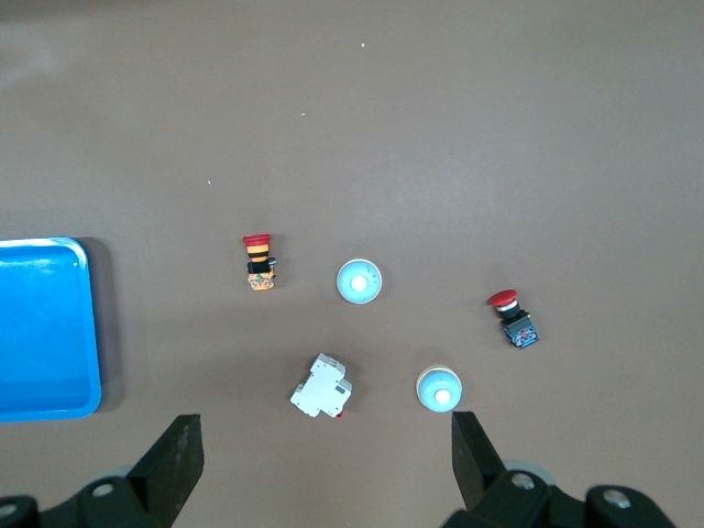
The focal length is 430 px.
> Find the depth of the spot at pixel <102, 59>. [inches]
Measured from the camera, the spot at pixel <102, 59> is 23.9 in away.
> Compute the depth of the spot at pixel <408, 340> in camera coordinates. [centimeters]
The spot at pixel <408, 340> is at a depth of 62.1 cm.
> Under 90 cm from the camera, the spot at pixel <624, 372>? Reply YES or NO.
YES
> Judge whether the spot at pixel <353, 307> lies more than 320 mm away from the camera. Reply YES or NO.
YES
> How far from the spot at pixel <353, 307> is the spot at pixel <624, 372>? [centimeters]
The Euclidean distance from the spot at pixel <624, 372> to the spot at pixel <353, 307> measures 40.4 cm.
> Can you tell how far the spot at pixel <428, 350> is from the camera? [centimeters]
The depth of the spot at pixel <428, 350> is 62.1 cm.
